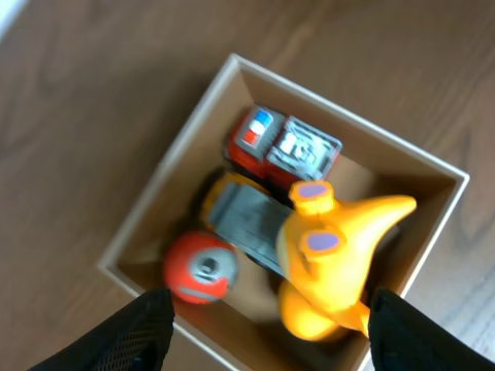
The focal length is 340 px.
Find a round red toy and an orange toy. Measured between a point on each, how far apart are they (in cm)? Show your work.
Round red toy: at (202, 261), depth ≈ 25.0 cm
Orange toy: at (330, 235), depth ≈ 19.1 cm
Difference in the image plane ≈ 8.9 cm
Depth difference = 25.0 - 19.1 = 5.9 cm
Straight-line distance = sqrt(difference in the image plane^2 + depth difference^2) = sqrt(8.9^2 + 5.9^2) = 10.7 cm
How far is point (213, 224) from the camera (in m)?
0.262
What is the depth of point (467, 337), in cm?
28.7
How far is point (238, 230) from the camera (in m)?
0.252
